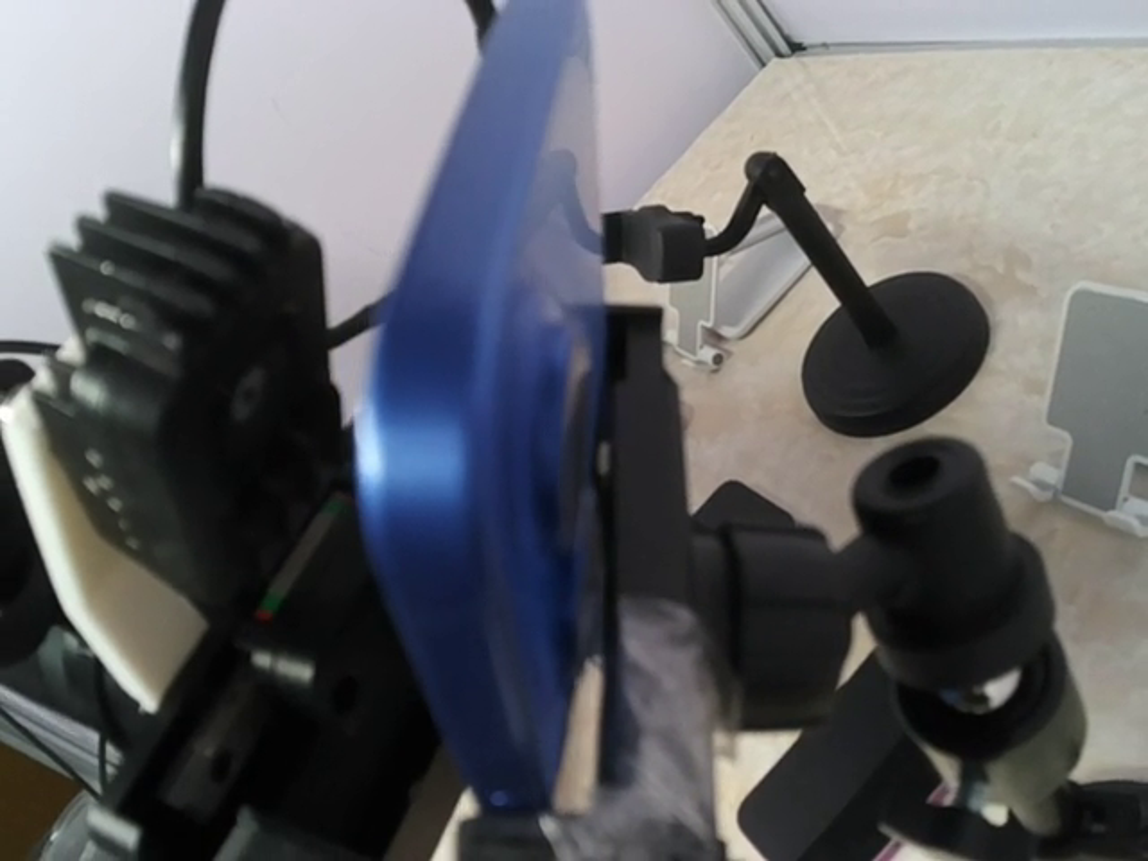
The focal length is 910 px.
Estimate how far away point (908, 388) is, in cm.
46.9
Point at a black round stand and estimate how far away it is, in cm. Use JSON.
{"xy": [867, 390], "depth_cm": 48.5}
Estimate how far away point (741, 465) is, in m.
0.538
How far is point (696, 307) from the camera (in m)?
0.618
